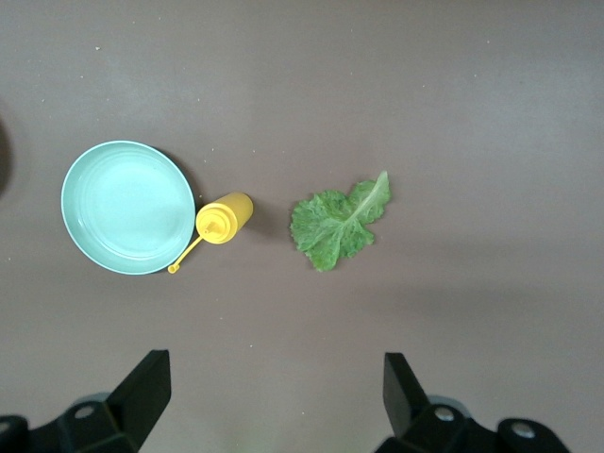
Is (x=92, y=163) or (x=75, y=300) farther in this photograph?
(x=75, y=300)

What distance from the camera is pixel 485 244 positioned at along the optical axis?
558 mm

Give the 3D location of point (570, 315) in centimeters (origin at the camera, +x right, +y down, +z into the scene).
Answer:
(42.5, 14.0, 57.8)

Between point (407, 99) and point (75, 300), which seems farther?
point (75, 300)

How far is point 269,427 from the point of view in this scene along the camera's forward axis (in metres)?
0.632

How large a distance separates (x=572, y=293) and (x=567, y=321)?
0.047m

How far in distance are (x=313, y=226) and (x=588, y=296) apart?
17.69 inches

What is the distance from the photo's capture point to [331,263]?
1.795ft

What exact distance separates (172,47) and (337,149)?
27.3 centimetres

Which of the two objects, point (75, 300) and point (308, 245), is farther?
point (75, 300)

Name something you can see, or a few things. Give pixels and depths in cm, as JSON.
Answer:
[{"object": "green lettuce leaf", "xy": [340, 220], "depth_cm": 53.4}]

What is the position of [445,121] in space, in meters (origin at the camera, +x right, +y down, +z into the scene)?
(0.203, -0.154, 0.521)

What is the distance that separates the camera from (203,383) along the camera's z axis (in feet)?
2.021

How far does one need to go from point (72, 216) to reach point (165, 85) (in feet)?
0.787

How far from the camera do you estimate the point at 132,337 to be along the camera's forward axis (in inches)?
23.64

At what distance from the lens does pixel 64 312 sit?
594 mm

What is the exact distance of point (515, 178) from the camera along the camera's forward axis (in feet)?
1.759

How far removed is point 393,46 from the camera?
0.503 m
